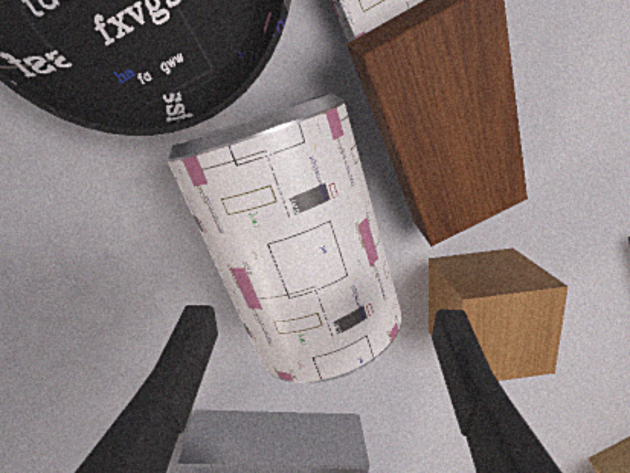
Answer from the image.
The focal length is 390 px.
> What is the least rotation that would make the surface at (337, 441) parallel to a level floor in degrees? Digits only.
90
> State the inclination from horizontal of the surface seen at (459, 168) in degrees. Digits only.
18
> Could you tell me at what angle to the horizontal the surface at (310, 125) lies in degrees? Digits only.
34
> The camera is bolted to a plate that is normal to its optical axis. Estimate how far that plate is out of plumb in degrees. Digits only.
71
